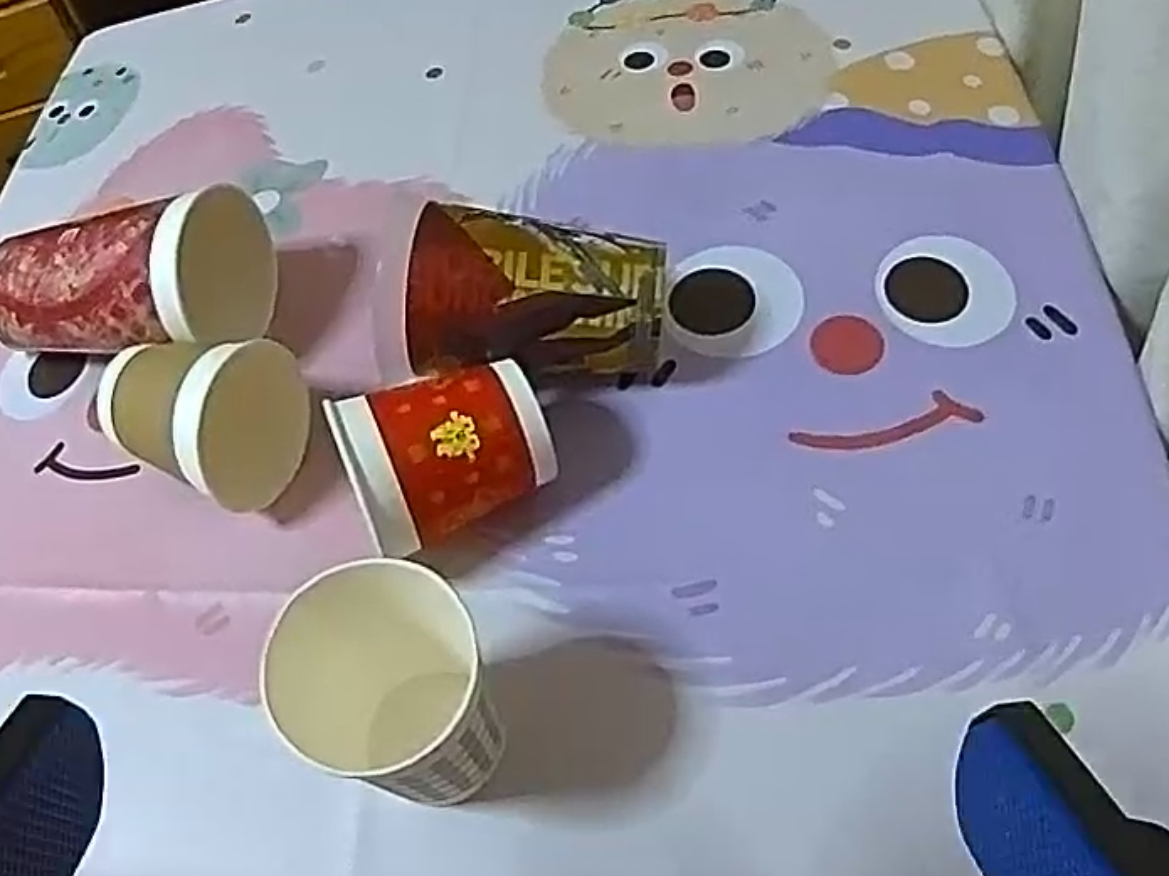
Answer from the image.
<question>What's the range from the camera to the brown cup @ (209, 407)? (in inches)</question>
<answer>18.4 in</answer>
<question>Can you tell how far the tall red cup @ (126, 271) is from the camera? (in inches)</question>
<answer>20.2 in</answer>
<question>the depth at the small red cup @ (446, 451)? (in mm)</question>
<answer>445 mm</answer>
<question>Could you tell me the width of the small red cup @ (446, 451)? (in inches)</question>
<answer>3.6 in</answer>
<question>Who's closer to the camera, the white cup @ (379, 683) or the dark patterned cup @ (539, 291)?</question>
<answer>The white cup</answer>
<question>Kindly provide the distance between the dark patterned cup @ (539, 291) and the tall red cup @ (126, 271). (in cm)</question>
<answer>21.8 cm</answer>
